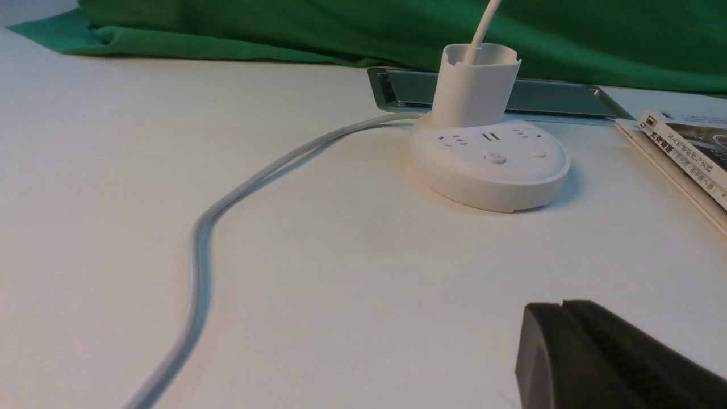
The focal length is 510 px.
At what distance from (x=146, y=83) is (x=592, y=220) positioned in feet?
1.433

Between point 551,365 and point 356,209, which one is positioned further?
point 356,209

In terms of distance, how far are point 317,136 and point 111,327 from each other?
0.825 feet

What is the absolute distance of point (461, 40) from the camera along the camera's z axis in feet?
2.109

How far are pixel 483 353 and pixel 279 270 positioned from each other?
0.133 meters

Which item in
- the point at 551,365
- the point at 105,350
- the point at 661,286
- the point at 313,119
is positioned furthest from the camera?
the point at 313,119

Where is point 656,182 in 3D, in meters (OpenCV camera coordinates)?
(0.264, -0.026, 0.467)

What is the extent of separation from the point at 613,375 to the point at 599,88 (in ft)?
2.081

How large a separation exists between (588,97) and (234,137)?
0.420 m

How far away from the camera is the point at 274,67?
59.2 centimetres

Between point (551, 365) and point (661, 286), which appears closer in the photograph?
point (551, 365)

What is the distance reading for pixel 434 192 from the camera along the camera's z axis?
1.357 feet

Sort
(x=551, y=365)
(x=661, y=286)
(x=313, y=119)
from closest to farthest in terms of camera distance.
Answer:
1. (x=551, y=365)
2. (x=661, y=286)
3. (x=313, y=119)

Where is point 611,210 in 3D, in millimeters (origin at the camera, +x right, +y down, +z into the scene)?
(202, 0, 423)

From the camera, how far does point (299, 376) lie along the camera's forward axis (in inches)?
10.46

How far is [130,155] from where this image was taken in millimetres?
412

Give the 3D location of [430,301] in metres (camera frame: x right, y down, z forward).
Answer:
(0.040, 0.056, 0.317)

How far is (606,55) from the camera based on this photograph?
65.3cm

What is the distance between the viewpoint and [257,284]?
31.4 centimetres

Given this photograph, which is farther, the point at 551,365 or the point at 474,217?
the point at 474,217

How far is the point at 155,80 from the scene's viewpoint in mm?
526

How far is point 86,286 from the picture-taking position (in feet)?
0.979
